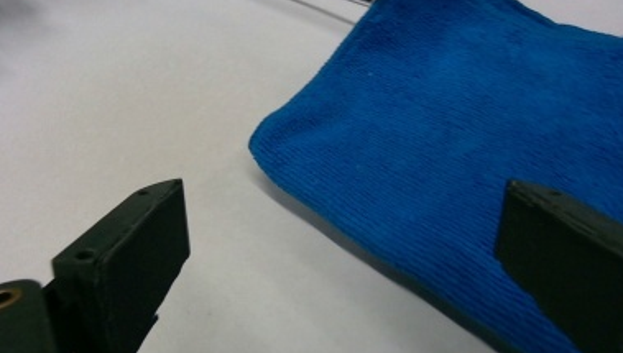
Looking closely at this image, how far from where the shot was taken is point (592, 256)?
0.066 metres

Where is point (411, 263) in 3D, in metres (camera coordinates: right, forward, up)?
(0.036, 0.130, -0.031)

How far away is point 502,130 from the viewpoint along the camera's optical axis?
0.516 feet

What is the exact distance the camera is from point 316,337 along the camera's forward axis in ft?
0.428

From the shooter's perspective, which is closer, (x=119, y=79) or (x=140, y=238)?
(x=140, y=238)

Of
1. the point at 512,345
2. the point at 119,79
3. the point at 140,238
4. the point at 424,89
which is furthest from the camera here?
the point at 119,79

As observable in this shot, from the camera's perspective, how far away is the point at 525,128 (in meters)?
0.156

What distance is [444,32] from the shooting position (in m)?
0.190

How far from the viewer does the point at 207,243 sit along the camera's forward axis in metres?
0.160

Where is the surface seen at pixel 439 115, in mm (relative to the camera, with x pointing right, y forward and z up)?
(60, 166, 28)

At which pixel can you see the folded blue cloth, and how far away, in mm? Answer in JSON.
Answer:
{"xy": [489, 146], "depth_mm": 153}

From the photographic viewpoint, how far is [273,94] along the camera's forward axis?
20.8 cm

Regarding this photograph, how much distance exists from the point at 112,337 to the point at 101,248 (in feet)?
0.052

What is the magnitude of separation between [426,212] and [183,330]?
10.5 centimetres

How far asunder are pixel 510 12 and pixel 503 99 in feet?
0.198

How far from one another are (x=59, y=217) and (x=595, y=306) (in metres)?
0.215

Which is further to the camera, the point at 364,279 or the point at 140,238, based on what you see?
the point at 364,279

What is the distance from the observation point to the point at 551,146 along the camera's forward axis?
0.149 metres
